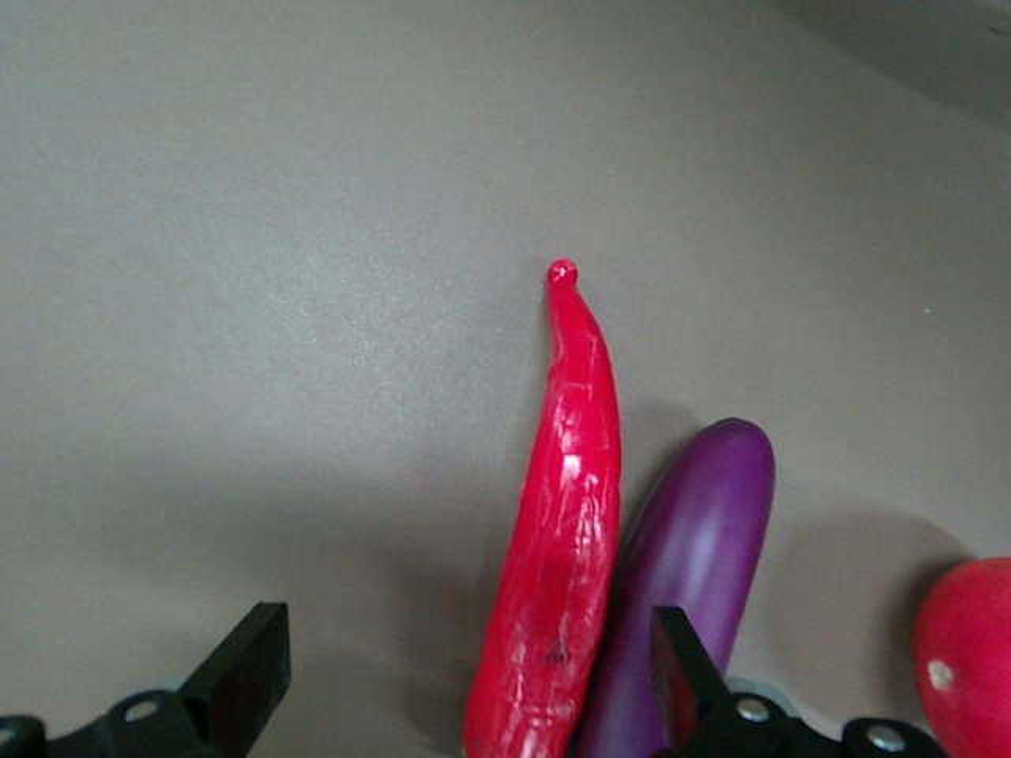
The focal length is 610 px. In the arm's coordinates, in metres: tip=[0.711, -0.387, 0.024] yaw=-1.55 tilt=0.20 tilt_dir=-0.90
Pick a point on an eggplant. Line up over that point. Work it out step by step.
Eggplant: pixel (695, 553)
Going straight down, the gripper lands at: (462, 583)
Offset right in the picture ≈ 0.064 m
Offset up in the picture ≈ 0.013 m
Picture right, in the arm's axes = (cos(yaw), sin(yaw)) = (cos(-1.55), sin(-1.55)) = (0.021, -1.000)
Picture up, in the arm's axes = (-sin(yaw), cos(yaw)) = (1.000, 0.021)
Move = offset right · picture right + offset up · picture up = 0.064 · (0.021, -1.000) + 0.013 · (1.000, 0.021) = (0.014, -0.064) m
Goal = tip + move = (0.711, -0.387) + (0.014, -0.064) = (0.725, -0.451) m
Distance to move = √(0.014² + (-0.064)²) = 0.066 m
Lined up already (within 0.02 m)? 0.066 ≥ 0.02, so no
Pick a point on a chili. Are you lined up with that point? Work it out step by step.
Chili: pixel (561, 520)
Going straight down, the gripper lands at: (462, 583)
Offset right in the picture ≈ 0.025 m
Offset up in the picture ≈ 0.024 m
Picture right, in the arm's axes = (cos(yaw), sin(yaw)) = (cos(-1.55), sin(-1.55)) = (0.021, -1.000)
Picture up, in the arm's axes = (-sin(yaw), cos(yaw)) = (1.000, 0.021)
Move = offset right · picture right + offset up · picture up = 0.025 · (0.021, -1.000) + 0.024 · (1.000, 0.021) = (0.025, -0.024) m
Goal = tip + move = (0.711, -0.387) + (0.025, -0.024) = (0.736, -0.411) m
Distance to move = √(0.025² + (-0.024)²) = 0.035 m
Lined up (within 0.02 m)? 0.035 ≥ 0.02, so no
